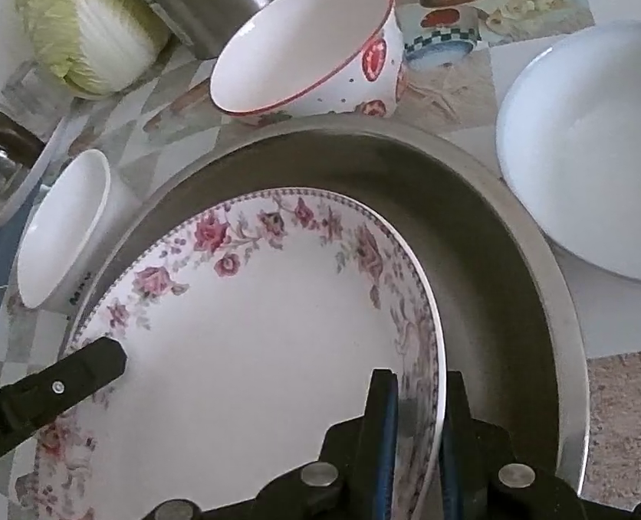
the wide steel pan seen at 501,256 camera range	129 millimetres.
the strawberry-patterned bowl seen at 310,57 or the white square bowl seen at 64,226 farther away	The white square bowl.
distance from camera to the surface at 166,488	170 millimetres.
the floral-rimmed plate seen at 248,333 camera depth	185 millimetres.
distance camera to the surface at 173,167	349 millimetres.
